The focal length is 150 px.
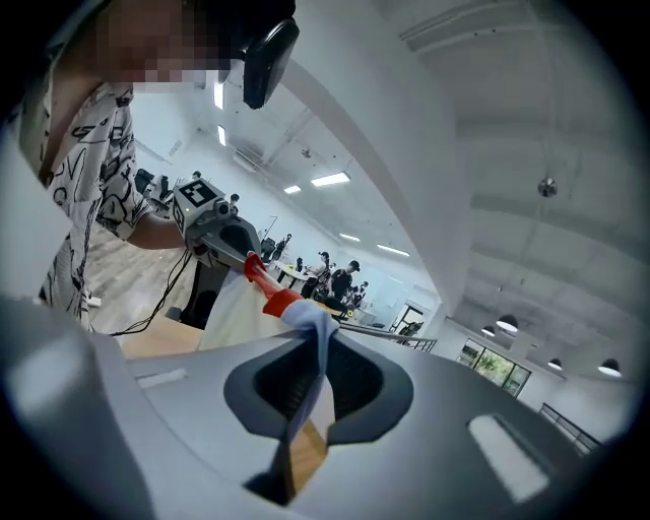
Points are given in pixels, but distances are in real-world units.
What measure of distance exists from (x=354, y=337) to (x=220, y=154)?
20.377 ft

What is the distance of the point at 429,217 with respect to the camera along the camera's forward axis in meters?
1.459

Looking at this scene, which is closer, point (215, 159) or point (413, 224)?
point (413, 224)

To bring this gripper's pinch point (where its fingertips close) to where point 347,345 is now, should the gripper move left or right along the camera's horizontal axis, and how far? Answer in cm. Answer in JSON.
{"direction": "right", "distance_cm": 2.0}

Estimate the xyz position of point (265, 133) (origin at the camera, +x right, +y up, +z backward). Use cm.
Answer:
(-149.2, 303.8, -314.1)

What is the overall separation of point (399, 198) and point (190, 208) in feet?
4.505

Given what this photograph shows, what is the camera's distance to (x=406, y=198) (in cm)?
114.0

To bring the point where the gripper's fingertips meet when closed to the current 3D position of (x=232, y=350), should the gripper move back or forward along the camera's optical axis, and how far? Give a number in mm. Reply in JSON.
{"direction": "back", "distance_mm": 41}

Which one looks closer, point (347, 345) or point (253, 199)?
point (347, 345)

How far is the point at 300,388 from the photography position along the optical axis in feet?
0.259

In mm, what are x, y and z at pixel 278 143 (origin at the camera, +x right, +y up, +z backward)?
(-1188, 2850, -3377)

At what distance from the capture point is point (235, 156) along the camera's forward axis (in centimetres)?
419.8

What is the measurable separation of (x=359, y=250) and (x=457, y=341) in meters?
4.899

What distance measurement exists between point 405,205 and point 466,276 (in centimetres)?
438.5

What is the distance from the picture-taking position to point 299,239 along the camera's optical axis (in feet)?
18.682

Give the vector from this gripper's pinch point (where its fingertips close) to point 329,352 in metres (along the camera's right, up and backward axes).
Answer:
(0.010, -0.013, 0.013)

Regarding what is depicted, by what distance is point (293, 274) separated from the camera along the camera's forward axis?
3.830 metres

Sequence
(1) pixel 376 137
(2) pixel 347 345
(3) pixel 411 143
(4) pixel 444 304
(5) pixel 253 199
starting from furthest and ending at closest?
(5) pixel 253 199 > (4) pixel 444 304 > (3) pixel 411 143 > (1) pixel 376 137 > (2) pixel 347 345

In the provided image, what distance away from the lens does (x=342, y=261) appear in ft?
20.315

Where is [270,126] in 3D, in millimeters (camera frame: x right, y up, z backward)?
(-1249, 2945, -2829)

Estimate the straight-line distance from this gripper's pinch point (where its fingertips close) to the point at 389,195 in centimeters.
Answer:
138.7

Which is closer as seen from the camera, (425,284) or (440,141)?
(440,141)

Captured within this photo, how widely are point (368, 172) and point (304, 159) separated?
10.717 ft

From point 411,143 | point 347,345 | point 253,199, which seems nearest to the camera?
point 347,345

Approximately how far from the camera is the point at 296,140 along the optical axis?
9.942 ft

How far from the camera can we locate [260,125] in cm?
289.9

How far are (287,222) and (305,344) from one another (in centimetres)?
574.3
